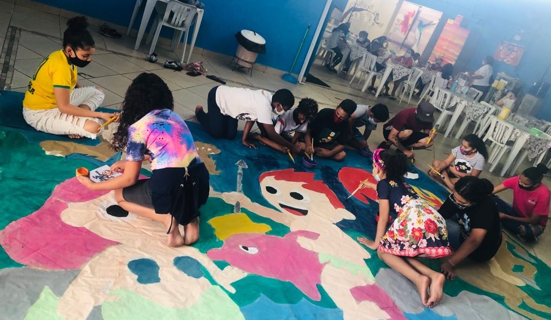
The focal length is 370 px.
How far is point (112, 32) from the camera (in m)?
5.168
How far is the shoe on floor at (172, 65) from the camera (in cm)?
489.1
